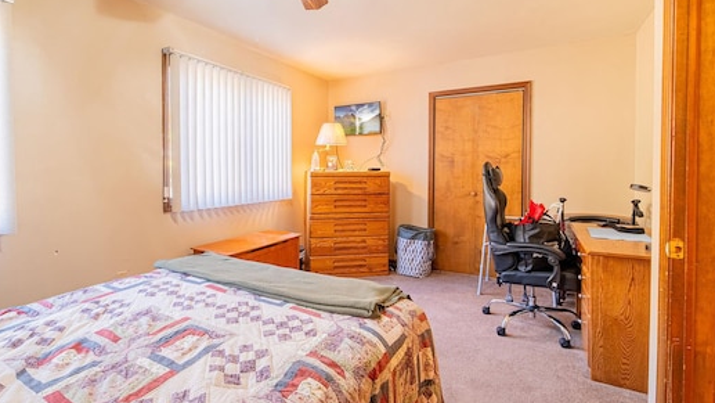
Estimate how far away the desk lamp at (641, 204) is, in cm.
243.4
